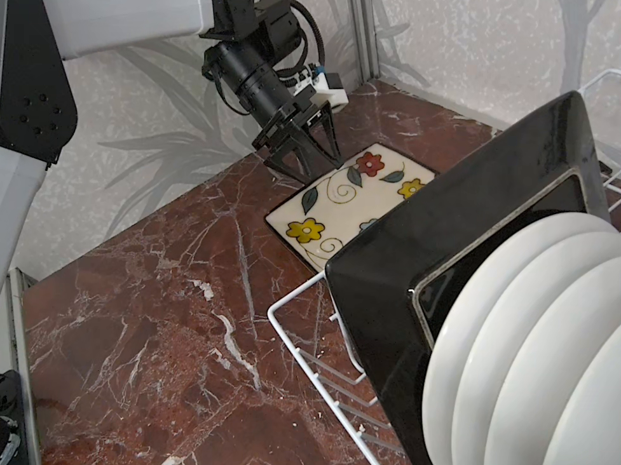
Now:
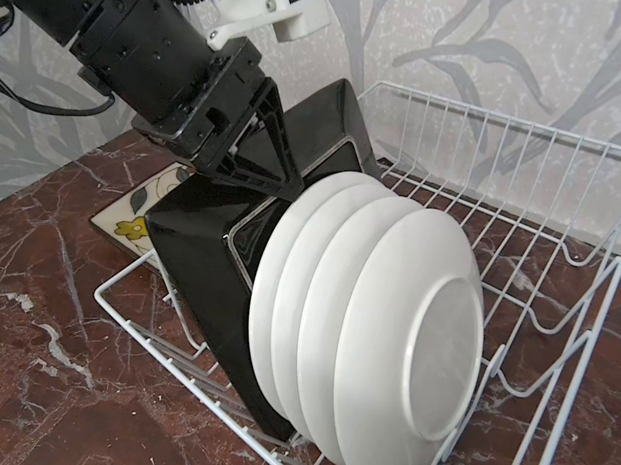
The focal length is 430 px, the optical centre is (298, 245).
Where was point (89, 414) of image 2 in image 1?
[255, 415]
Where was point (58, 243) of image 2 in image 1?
[236, 236]
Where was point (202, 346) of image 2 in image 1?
[363, 374]
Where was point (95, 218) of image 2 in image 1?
[270, 217]
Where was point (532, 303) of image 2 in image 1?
out of view
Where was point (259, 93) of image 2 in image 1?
moved
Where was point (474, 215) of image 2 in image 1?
out of view
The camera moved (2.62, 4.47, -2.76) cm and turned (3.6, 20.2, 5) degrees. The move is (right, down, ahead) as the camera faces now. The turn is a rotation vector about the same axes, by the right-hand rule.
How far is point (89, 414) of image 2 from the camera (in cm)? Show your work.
Same point in image 1: (255, 415)
Lens distortion: small, but non-square pixels can throw off triangulation
Depth by eye ≈ 41.0 cm
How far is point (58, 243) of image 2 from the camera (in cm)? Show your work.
Same point in image 1: (236, 236)
Lens distortion: small
Corrected for the turn = (236, 236) rotated by (-3.6, -20.2, -5) degrees = (66, 277)
Disparity in y = 277 - 243 = 34 px
Pixels from centre = 277 - 245 = 32 px
Depth = (focal length * move down - pixels from centre * move ahead) / disparity = (430 * 4.47 - 32 * (-2.76)) / 34 = (1922.1 - (-88.32)) / 34 = 2010.42 / 34 = 59.1 cm
